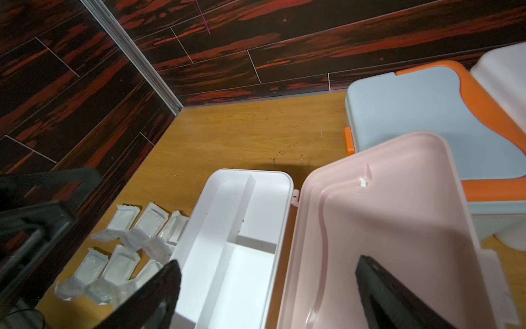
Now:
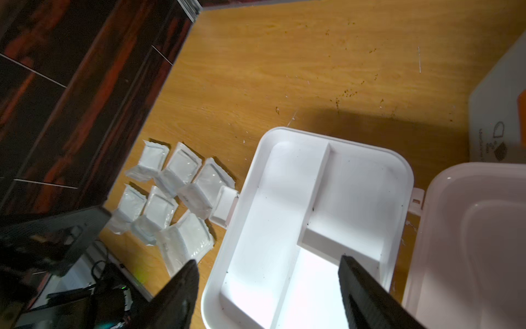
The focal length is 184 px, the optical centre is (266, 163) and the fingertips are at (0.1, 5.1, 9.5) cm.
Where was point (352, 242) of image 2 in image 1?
[263, 236]
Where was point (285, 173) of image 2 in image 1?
[225, 201]
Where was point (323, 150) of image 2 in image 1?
[246, 179]
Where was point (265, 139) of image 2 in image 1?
[211, 178]
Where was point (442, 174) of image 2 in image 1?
[307, 179]
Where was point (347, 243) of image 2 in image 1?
[260, 238]
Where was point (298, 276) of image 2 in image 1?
[229, 270]
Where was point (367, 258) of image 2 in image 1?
[271, 245]
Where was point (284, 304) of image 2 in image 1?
[218, 296]
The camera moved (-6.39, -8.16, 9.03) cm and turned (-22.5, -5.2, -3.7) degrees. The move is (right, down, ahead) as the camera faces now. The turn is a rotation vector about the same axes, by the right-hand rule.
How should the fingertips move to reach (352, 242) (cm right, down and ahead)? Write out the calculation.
In image 1: (263, 236)
Lens distortion: small
Without the rotation = (263, 236) rotated by (22.5, 5.2, 3.7) degrees = (277, 161)
Parallax in y = 161 − 242 = -81 px
Pixels from centre = 161 − 163 = -2 px
Depth = (focal length × move down − pixels from centre × move ahead) ÷ parallax = (184 × (-8.16) − (-2) × 9.03) ÷ (-81) = (-1501.44 − (-18.06)) ÷ (-81) = -1483.38 ÷ (-81) = 18.3 cm
Right of the camera ≈ 8.6 cm
Down from the camera ≈ 7.3 cm
From the fingertips = (right, down, depth) − fingertips = (8.6, 7.3, 18.3) − (0.1, 5.1, 9.5) = (8.5, 2.2, 8.8) cm
Between the fingers? no
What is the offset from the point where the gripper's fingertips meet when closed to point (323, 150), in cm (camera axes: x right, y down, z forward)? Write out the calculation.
In image 1: (246, 179)
Lens distortion: small
Without the rotation = (246, 179) rotated by (22.5, 5.2, 3.7) degrees = (264, 104)
Parallax in x = 264 − 323 = -59 px
Pixels from centre = 264 − 266 = -2 px
Depth = (focal length × move right − pixels from centre × move ahead) ÷ parallax = (184 × (-6.39) − (-2) × 9.03) ÷ (-59) = (-1175.76 − (-18.06)) ÷ (-59) = -1157.7 ÷ (-59) = 19.6 cm
Right of the camera = (x − centre x) × depth ÷ focal length = (323 − 266) × 19.6 ÷ 184 = 6.1 cm
Down from the camera = (y − centre y) × depth ÷ focal length = (150 − 163) × 19.6 ÷ 184 = -1.4 cm
From the fingertips = (right, down, depth) − fingertips = (6.1, -1.4, 19.6) − (0.1, 5.1, 9.5) = (6.0, -6.5, 10.1) cm
Between the fingers? no
